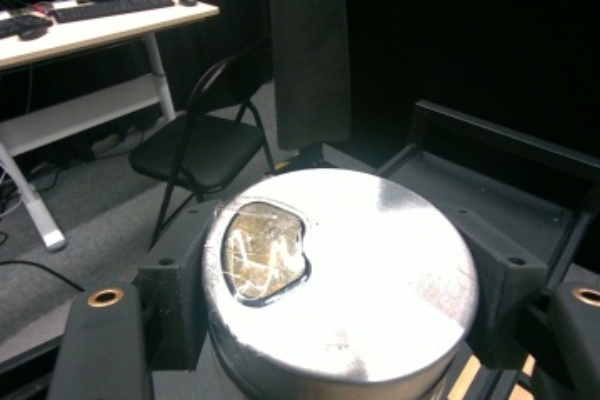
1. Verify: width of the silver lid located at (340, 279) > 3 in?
No
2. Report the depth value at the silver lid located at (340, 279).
75 mm
